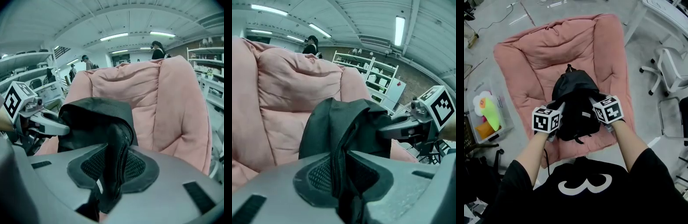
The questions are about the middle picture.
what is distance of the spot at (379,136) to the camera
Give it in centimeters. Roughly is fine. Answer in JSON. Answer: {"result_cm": 17}
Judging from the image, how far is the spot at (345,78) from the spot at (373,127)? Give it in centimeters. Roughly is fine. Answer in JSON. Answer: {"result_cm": 34}
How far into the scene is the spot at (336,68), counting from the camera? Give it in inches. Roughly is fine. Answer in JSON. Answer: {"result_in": 14}
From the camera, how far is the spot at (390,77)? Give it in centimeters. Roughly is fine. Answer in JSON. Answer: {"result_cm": 256}
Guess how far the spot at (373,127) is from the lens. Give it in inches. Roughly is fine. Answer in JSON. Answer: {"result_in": 7}
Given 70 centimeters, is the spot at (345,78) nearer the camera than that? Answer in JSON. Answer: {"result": true}
